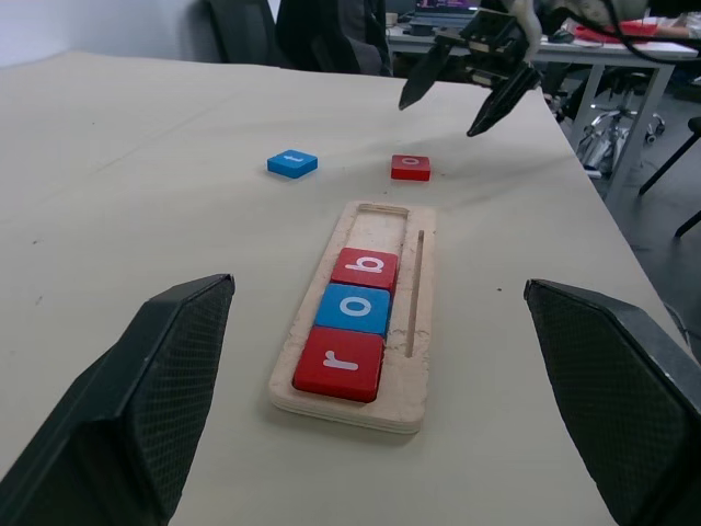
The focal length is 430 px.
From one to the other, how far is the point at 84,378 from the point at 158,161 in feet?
1.19

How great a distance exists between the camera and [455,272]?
0.26 m

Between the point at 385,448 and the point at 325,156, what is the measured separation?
29.7 cm

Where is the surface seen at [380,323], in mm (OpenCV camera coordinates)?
(13, 27, 197)

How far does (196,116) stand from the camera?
0.49 metres

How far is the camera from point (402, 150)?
416mm

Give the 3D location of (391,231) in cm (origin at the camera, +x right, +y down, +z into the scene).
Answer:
(2.6, -2.2, 28.2)

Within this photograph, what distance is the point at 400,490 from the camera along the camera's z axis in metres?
0.15

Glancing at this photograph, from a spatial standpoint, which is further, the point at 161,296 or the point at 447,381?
the point at 447,381

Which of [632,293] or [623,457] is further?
[632,293]

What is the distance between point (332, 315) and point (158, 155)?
286mm

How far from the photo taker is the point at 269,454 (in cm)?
15.8

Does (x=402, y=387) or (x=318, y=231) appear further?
(x=318, y=231)

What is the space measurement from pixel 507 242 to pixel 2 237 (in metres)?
0.33

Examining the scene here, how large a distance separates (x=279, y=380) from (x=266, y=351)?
2.5 centimetres

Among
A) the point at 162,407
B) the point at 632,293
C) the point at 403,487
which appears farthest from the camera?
the point at 632,293

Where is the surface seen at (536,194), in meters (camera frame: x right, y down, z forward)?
(0.149, -0.057, 0.348)

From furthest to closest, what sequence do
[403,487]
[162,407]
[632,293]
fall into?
[632,293] > [403,487] > [162,407]

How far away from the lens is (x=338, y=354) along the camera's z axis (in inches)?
7.11

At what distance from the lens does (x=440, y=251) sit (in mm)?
274

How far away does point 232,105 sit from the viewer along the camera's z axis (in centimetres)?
53.1

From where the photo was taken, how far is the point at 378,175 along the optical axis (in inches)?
14.54

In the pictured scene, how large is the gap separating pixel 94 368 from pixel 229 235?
226 mm
